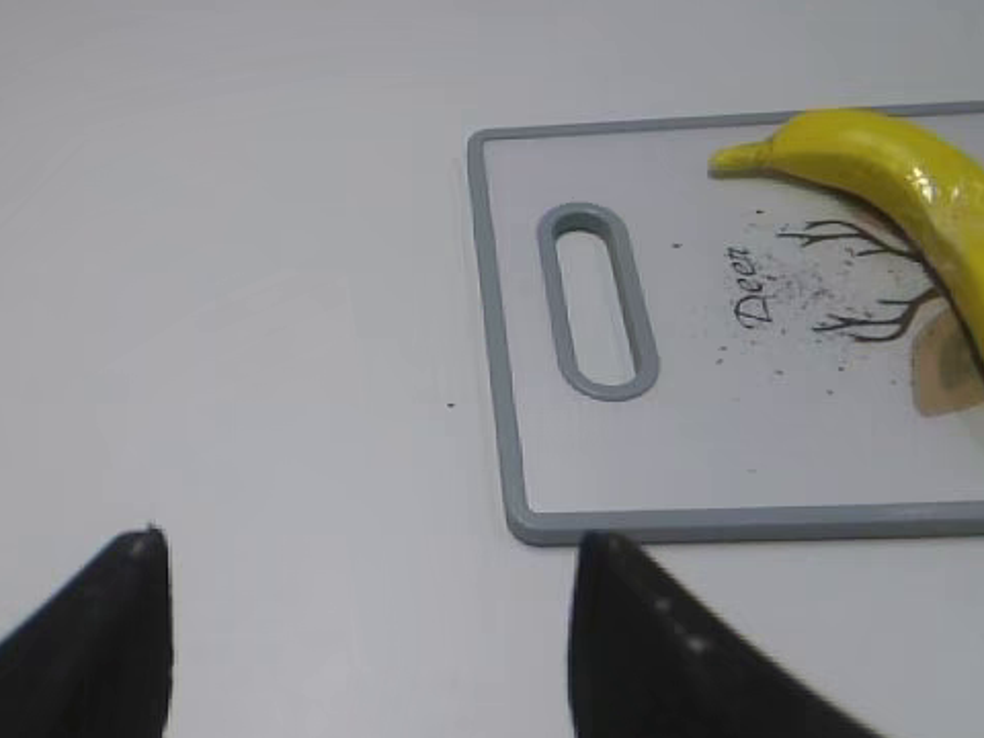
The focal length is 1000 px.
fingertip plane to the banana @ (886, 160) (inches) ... 13.1
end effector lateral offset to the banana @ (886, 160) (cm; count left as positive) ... -22.3
